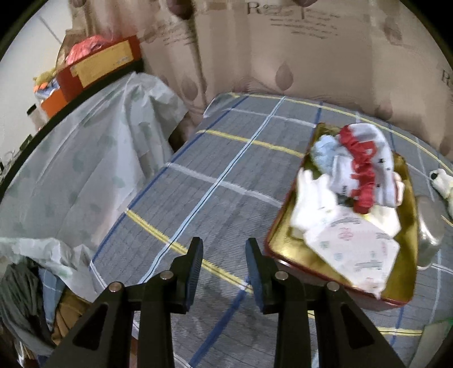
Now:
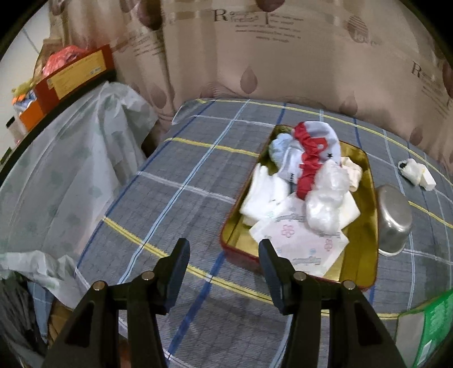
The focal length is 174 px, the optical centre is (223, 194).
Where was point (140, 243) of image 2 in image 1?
[166, 242]
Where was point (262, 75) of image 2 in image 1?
[299, 72]
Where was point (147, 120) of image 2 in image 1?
[175, 113]
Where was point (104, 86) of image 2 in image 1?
[131, 76]
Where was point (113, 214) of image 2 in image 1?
[137, 207]
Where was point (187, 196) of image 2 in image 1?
[223, 193]
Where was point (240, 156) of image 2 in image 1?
[280, 153]
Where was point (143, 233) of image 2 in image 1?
[172, 229]
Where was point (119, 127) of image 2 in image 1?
[146, 118]
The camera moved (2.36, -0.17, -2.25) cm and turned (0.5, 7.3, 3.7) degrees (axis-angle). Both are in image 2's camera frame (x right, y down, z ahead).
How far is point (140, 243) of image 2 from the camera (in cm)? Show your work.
Match in image 1: (166, 242)
Lens distortion: too large to triangulate
Depth ≈ 21.6 cm
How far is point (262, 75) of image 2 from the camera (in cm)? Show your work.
Match in image 1: (299, 72)
Lens distortion: too large to triangulate
Depth ≈ 38.7 cm
